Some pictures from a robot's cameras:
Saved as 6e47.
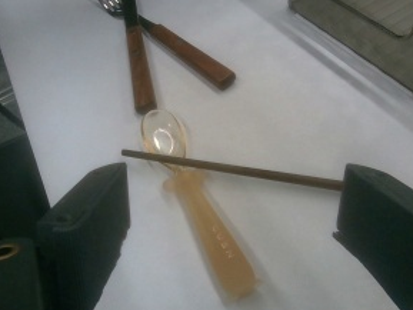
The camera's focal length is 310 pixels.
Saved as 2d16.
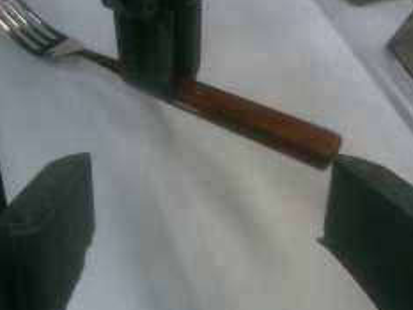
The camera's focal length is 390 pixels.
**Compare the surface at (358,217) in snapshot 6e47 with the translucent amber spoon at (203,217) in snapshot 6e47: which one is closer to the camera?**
The surface at (358,217) in snapshot 6e47.

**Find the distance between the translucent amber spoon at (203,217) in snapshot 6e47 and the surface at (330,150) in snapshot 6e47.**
9.2 cm.

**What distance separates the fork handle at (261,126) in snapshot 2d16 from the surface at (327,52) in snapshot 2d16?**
12.2 cm.

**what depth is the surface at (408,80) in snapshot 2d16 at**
25.3 cm.

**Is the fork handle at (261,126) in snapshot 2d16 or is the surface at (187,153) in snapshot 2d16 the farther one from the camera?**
The surface at (187,153) in snapshot 2d16.

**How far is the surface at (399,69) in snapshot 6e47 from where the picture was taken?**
21.0 cm.

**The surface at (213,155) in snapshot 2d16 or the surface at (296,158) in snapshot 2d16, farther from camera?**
The surface at (213,155) in snapshot 2d16.

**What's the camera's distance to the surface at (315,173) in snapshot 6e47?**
19.1 cm.

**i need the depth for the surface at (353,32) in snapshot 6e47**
22.8 cm.

